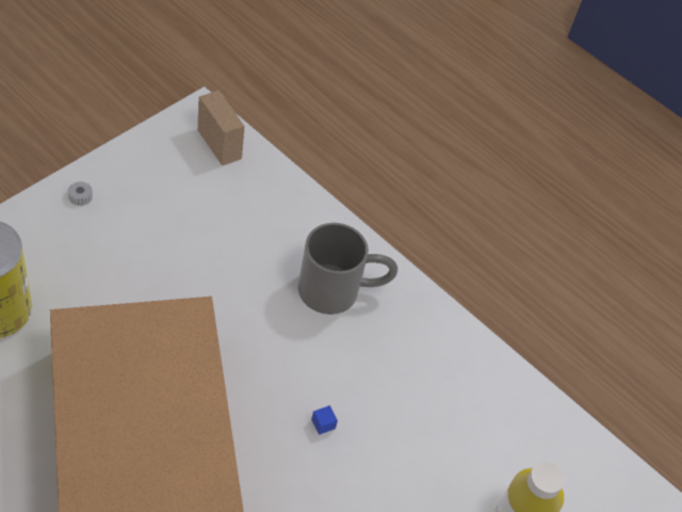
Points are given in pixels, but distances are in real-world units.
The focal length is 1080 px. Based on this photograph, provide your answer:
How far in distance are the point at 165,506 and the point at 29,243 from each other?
1.241 ft

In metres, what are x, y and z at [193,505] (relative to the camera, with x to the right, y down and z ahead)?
(-0.128, 0.215, 0.932)

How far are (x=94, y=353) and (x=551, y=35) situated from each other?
69.03 inches

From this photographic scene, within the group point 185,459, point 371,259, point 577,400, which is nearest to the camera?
point 185,459

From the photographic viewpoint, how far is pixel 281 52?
2338mm

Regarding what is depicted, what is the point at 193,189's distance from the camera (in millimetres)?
1241

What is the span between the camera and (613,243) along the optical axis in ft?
7.011

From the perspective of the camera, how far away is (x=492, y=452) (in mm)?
1088

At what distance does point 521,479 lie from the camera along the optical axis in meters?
0.976

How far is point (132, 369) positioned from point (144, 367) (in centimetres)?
1.1

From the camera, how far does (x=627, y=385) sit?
194.0cm

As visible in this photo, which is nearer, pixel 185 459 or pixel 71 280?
pixel 185 459

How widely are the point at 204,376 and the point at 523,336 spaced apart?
1.071 metres

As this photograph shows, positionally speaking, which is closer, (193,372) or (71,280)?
(193,372)

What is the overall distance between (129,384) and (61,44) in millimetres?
1444

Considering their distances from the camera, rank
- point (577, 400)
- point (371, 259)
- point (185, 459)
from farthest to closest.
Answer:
point (577, 400) > point (371, 259) > point (185, 459)

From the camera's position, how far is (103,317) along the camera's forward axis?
1033 millimetres

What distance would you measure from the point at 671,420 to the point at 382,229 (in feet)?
2.082

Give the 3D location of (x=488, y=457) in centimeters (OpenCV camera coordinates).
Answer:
(14.8, 20.2, 108.4)

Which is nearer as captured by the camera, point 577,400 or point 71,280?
point 71,280

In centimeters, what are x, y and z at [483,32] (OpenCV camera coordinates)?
(32.5, -51.1, 246.6)

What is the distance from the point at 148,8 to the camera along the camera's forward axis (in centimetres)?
236.6

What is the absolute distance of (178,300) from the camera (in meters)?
1.055
